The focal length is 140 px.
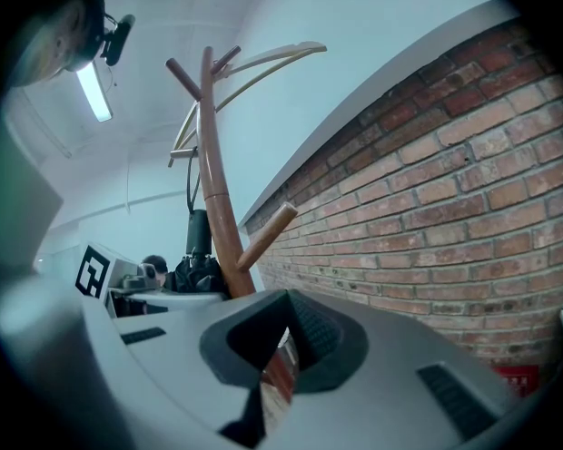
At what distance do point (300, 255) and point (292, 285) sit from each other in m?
0.33

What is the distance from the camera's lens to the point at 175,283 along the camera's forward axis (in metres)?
0.12

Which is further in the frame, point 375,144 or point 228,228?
point 375,144

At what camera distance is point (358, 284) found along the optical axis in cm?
50.5

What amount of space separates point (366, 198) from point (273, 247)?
892 millimetres

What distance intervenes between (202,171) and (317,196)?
52.3 centimetres

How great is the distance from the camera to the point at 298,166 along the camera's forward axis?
58.4 centimetres

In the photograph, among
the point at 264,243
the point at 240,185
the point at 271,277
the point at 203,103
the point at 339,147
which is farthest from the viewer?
the point at 271,277

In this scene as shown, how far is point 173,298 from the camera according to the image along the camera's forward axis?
0.314ft

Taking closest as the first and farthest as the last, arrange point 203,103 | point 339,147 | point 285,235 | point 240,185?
point 203,103, point 339,147, point 285,235, point 240,185

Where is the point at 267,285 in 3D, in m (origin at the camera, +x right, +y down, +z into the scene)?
(-0.175, 0.746, 1.616)

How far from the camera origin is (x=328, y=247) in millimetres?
620

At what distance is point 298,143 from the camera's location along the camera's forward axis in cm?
43.3

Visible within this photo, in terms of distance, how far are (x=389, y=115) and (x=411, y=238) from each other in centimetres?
36.6

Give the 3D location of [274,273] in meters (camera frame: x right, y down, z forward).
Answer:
(-0.068, 0.479, 1.311)

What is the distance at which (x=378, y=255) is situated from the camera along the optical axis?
0.41 metres

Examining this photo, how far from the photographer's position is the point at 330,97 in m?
0.27

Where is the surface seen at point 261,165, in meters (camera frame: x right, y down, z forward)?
(-0.114, -0.327, 0.715)

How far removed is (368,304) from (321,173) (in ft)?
1.94

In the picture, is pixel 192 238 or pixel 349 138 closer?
pixel 192 238

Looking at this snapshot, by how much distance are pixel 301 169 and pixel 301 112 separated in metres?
0.30

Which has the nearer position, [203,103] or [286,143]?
[203,103]

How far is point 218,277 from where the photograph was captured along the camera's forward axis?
0.469 ft
